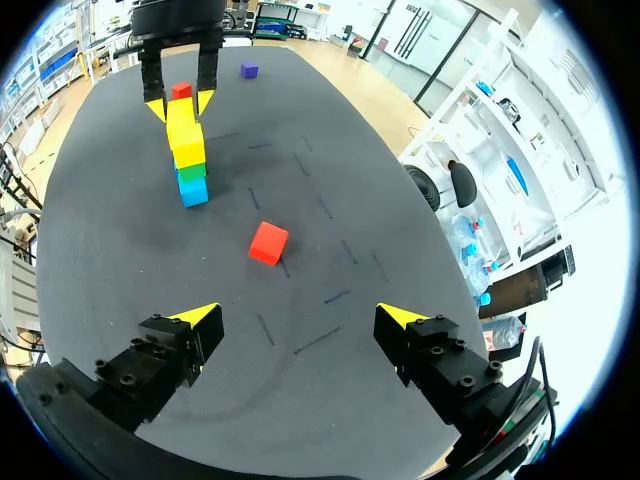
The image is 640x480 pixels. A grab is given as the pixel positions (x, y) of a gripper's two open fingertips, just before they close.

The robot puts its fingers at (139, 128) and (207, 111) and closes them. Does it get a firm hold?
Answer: Yes

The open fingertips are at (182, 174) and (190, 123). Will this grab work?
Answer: No

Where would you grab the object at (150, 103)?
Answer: [[161, 149], [206, 134]]

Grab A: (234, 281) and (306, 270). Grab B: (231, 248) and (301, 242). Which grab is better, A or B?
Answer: B

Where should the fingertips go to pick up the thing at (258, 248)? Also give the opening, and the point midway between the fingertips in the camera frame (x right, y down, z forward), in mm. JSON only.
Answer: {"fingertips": [[245, 237], [289, 256]], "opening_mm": 52, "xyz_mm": [-42, 15, 224]}

